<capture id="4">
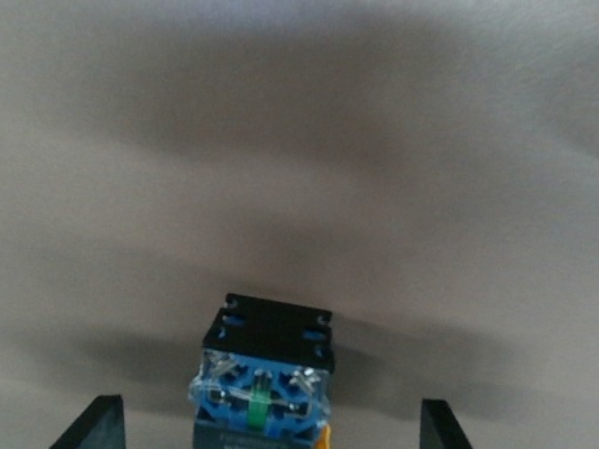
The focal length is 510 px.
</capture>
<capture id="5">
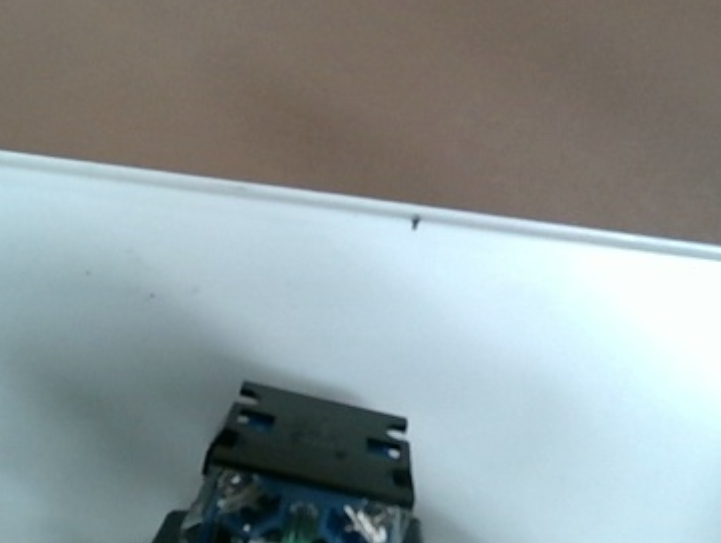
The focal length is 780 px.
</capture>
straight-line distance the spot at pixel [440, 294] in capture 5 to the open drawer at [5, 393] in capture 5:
121 mm.
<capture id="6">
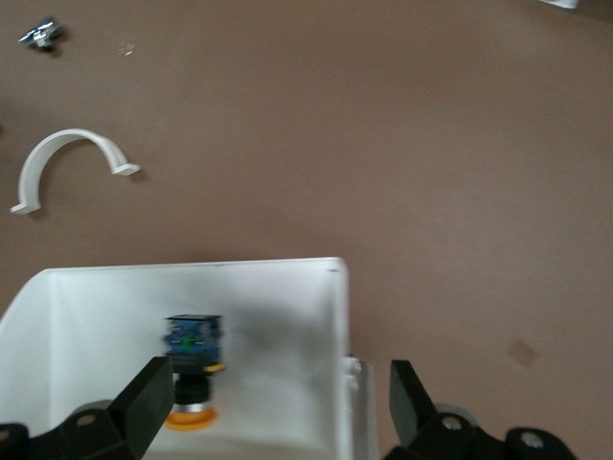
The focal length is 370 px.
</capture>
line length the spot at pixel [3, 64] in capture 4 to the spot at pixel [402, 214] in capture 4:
111 mm.
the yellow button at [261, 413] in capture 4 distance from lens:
133 mm.
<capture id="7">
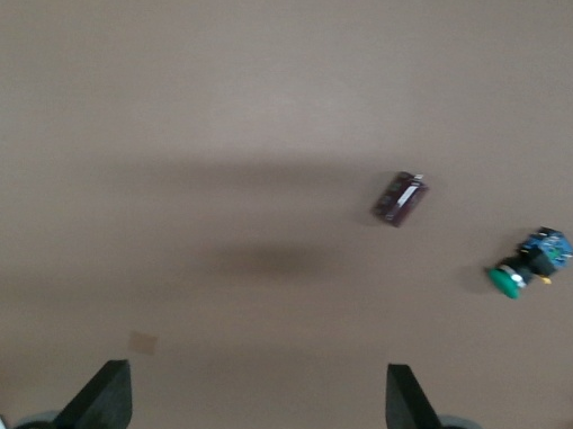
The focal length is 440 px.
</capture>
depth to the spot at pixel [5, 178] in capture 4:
142 mm.
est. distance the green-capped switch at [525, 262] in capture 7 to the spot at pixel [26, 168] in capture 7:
521 mm.
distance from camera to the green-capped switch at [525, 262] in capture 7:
439 mm.
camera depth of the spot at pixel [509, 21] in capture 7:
416 mm.
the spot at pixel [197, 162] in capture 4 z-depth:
136 mm.
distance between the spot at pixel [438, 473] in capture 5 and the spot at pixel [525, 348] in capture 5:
33 mm.
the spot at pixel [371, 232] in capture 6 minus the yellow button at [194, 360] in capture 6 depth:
211 mm.
